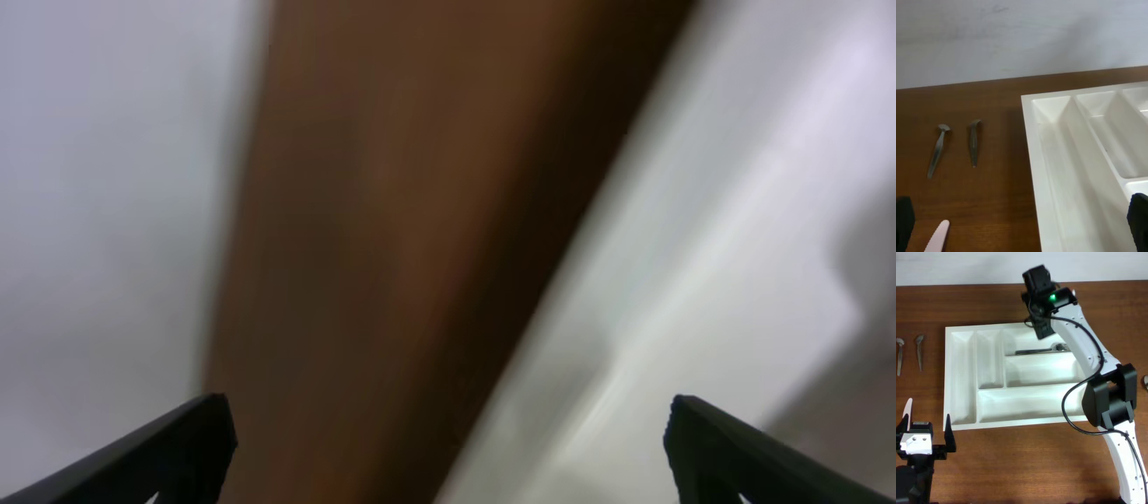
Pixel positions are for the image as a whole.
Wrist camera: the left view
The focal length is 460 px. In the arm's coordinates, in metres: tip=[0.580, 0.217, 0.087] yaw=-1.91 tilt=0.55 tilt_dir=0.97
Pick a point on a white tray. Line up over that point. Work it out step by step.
White tray: at (741, 280)
Going straight down, the gripper lands at: (567, 285)
Offset right in the picture ≈ 0.054 m
Offset up in the picture ≈ 0.010 m
Picture right, in the arm's axes = (cos(yaw), sin(yaw)) = (cos(-1.91), sin(-1.91)) = (-0.333, -0.943)
Picture up, in the arm's axes = (-sin(yaw), cos(yaw)) = (0.943, -0.333)
Move = offset right · picture right + offset up · picture up = 0.054 · (-0.333, -0.943) + 0.010 · (0.943, -0.333) = (-0.009, -0.054) m
New position = tip + move = (0.580, 0.217) + (-0.009, -0.054) = (0.571, 0.163) m
Distance to move = √((-0.009)² + (-0.054)²) = 0.055 m
Lined up already (within 0.02 m)? 0.055 ≥ 0.02, so no
